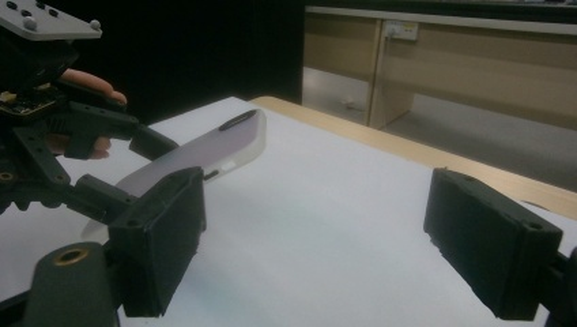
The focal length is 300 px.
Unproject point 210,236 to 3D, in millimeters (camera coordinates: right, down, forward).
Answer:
(-80, 74, 300)

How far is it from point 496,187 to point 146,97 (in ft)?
3.963

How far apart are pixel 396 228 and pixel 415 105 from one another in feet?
7.407

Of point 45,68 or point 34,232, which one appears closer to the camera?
point 45,68

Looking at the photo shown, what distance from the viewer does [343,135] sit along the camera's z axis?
527 mm

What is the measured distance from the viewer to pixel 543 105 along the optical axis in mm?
1285

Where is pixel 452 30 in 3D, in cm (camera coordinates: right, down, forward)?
(76.4, -62.1, 136.9)

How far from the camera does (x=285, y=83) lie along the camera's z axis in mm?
1560

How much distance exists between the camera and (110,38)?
40.50 inches

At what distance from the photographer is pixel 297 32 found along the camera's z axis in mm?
1380

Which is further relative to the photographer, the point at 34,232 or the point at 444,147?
the point at 444,147

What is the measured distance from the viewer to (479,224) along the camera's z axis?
76 mm

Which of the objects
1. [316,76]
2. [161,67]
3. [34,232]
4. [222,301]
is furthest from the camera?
[316,76]

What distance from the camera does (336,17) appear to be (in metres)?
1.711

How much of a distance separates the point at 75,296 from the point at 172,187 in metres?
0.035

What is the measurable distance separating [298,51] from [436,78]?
2.371ft

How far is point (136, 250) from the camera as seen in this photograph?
0.062 metres
